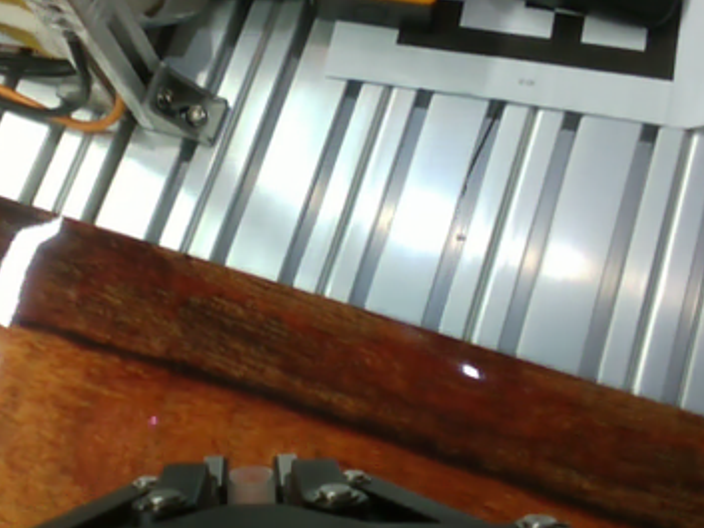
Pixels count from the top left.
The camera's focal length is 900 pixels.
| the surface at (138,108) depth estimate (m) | 0.489 |
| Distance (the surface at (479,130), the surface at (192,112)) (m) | 0.162 |
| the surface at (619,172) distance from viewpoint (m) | 0.497 |
